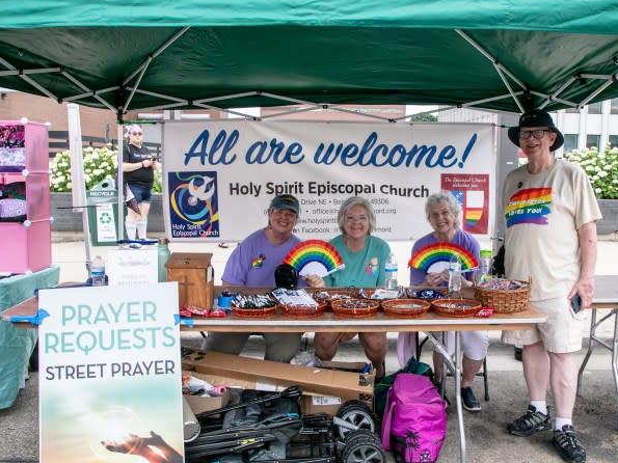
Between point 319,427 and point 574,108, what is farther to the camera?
point 574,108

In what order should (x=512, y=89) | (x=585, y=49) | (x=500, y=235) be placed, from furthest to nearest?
(x=500, y=235) → (x=512, y=89) → (x=585, y=49)

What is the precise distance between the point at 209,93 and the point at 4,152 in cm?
147

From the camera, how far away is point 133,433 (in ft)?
9.71

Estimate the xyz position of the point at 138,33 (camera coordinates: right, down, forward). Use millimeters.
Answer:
(-906, -1058, 3416)

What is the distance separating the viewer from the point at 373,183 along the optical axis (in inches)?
196

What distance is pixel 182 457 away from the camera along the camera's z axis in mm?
2957

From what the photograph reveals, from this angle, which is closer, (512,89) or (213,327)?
(213,327)

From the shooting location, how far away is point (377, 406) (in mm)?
3772

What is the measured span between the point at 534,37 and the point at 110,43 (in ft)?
7.66

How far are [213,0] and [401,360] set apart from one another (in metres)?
2.84

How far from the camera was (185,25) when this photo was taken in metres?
2.26

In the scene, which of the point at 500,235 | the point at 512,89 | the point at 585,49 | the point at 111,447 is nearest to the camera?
the point at 111,447

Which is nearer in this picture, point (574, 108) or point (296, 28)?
point (296, 28)

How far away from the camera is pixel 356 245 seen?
413cm

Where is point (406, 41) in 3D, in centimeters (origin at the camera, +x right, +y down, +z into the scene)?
(56, -108, 351)

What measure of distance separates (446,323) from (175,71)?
99.1 inches

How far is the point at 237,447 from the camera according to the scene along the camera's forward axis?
317 centimetres

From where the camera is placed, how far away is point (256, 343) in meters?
5.70

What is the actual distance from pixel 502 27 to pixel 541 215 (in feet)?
4.74

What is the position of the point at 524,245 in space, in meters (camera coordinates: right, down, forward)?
(1.21, 0.08, 3.44)

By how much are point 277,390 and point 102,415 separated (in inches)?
39.0

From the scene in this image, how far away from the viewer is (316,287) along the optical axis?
150 inches
